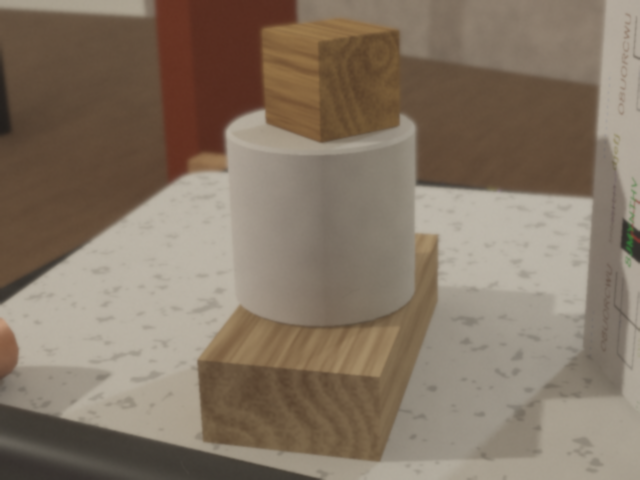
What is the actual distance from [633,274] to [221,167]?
2.02 m

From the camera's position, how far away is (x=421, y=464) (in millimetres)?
331

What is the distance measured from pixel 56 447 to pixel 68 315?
0.476 ft

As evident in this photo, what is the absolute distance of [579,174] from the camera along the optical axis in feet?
9.44

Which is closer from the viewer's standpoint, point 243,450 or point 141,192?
point 243,450

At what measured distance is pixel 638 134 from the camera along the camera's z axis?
1.112 ft

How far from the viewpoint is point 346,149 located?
33.5 cm

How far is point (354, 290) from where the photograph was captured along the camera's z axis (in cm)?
35.1

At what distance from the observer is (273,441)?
0.34 meters

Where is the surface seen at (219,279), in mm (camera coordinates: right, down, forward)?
(-44, 17, 472)

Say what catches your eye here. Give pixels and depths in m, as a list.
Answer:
- block (331, 78): 0.335 m

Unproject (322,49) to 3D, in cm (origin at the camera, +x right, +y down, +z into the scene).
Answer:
(0.1, -5.8, 33.0)

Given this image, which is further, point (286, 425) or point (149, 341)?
point (149, 341)

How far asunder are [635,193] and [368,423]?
0.11 m

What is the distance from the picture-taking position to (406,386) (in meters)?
0.38

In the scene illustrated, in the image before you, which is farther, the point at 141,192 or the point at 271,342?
the point at 141,192

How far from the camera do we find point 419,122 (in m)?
3.43
